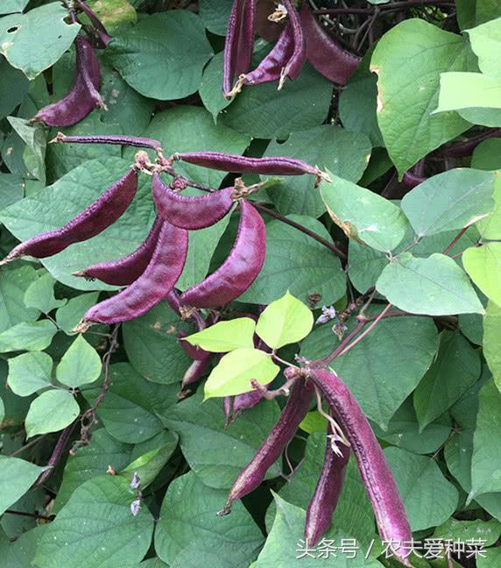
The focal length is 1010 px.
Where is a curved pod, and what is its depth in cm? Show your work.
Pixel: (233, 265)
Endpoints: (205, 307), (262, 219)
Span in the image = √((262 - 205)² + (307 - 219)²) = 105 px
Physical span ≈ 6.6 cm
Distance = focal length × physical span / span in the image = 1010 × 6.6 / 105 = 63.5 cm
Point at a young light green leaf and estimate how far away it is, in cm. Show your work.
Pixel: (428, 286)
Endpoints: (379, 276), (479, 300)
Span in the image = √((479 - 379)² + (300 - 276)²) = 103 px
Physical span ≈ 5.9 cm
Distance = focal length × physical span / span in the image = 1010 × 5.9 / 103 = 57.9 cm
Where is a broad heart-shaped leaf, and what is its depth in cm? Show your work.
Pixel: (414, 88)
Endpoints: (400, 176), (419, 20)
Span in the image = √((419 - 400)² + (176 - 20)²) = 157 px
Physical span ≈ 10.9 cm
Distance = focal length × physical span / span in the image = 1010 × 10.9 / 157 = 70.1 cm
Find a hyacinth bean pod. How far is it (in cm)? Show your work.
Pixel: (365, 458)
Endpoints: (323, 369), (409, 565)
Span in the image = √((409 - 323)² + (565 - 369)²) = 214 px
Physical span ≈ 12.2 cm
Distance = focal length × physical span / span in the image = 1010 × 12.2 / 214 = 57.6 cm
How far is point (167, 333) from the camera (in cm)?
80.7
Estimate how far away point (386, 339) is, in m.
0.696
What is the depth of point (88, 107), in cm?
84.4
